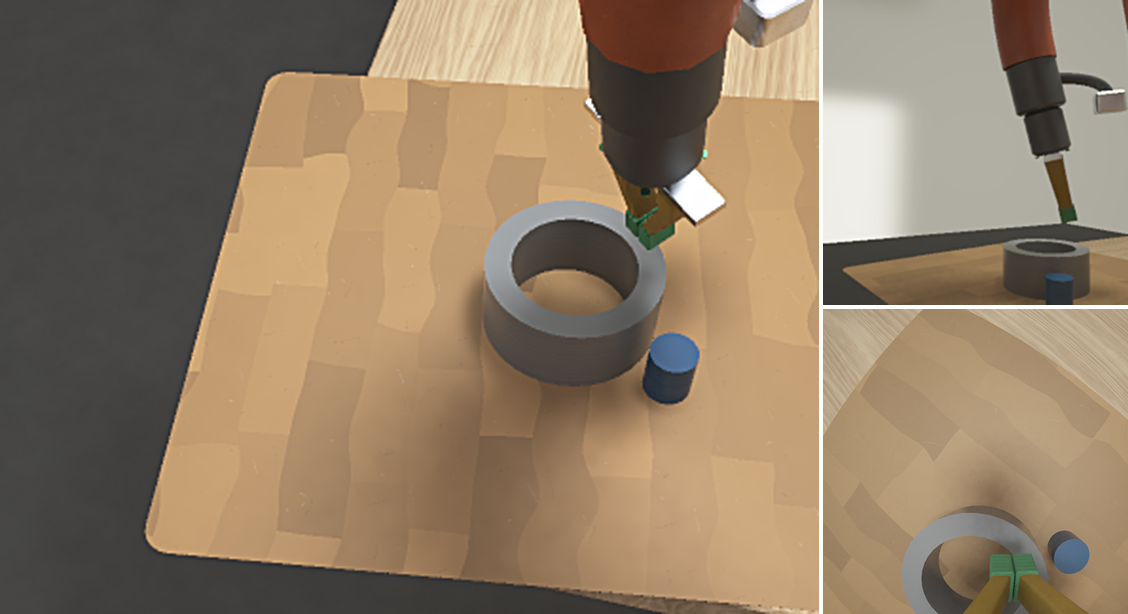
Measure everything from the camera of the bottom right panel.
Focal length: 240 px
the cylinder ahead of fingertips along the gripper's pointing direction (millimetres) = 45
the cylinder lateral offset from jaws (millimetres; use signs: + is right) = +51
